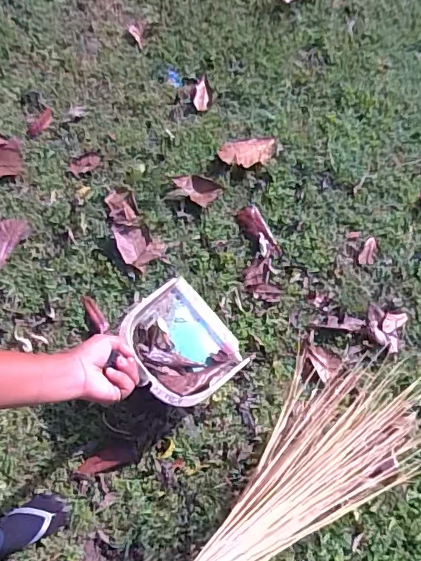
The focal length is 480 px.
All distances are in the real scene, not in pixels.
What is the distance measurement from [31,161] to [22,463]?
2.955 feet

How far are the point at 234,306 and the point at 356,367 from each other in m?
0.37

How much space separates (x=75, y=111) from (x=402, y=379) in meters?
1.29

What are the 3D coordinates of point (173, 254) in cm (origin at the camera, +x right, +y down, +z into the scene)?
(-10.6, -7.0, 140.0)

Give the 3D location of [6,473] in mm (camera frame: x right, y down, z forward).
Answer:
(-501, 474, 1109)

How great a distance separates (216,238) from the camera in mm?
1433

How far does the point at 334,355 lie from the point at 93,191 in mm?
842

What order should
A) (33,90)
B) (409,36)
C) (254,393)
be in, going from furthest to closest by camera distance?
(409,36) > (33,90) > (254,393)

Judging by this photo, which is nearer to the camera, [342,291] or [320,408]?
[320,408]

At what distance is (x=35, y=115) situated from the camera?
1.60 m

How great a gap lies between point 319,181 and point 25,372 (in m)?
1.24

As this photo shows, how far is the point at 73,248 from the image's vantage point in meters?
1.37

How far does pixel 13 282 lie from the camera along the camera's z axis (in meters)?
1.31

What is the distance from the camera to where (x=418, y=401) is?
4.260 feet

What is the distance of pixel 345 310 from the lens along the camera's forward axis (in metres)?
1.38

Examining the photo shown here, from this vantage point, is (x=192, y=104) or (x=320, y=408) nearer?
(x=320, y=408)

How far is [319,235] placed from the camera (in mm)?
1466

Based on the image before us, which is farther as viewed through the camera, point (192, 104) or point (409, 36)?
point (409, 36)

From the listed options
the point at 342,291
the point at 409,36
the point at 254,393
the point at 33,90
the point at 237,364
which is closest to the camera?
the point at 237,364

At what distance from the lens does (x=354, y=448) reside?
119.9cm

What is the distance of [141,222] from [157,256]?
113 mm

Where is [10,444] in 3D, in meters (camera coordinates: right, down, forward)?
(-0.499, 0.409, 1.137)

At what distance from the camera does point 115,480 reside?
3.643 ft
